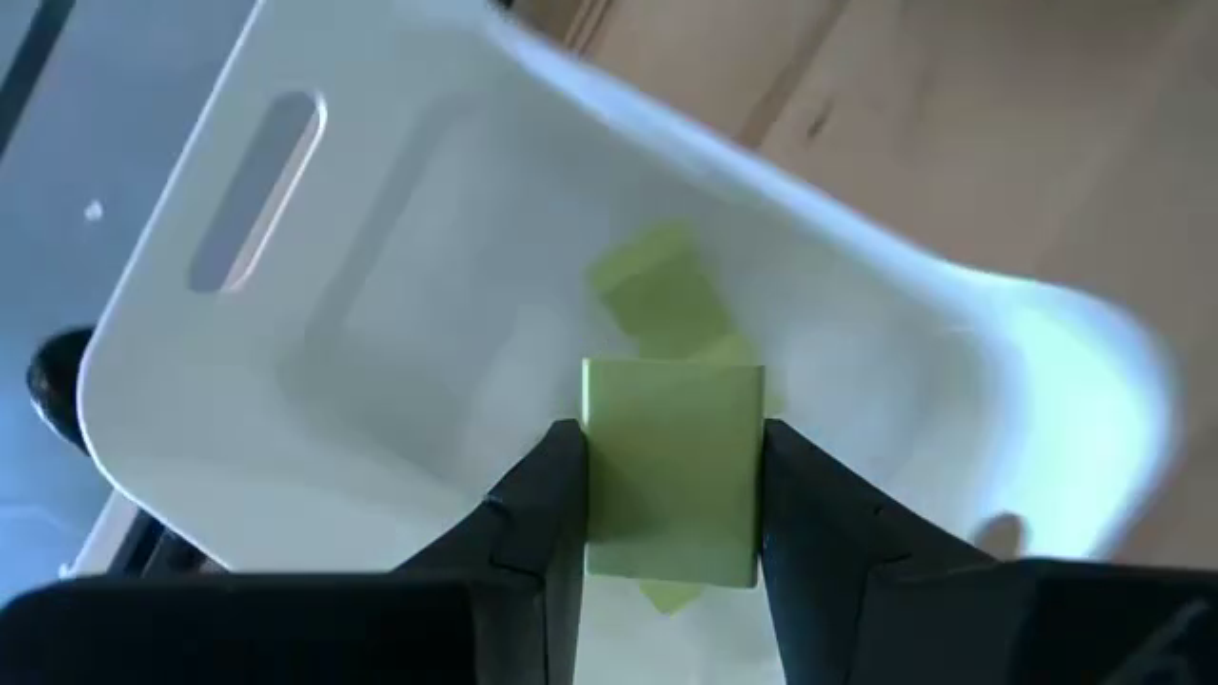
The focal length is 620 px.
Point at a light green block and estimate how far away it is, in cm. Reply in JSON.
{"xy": [670, 410], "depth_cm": 10.0}
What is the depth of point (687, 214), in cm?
19.2
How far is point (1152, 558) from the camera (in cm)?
17.8
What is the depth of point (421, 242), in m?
0.20
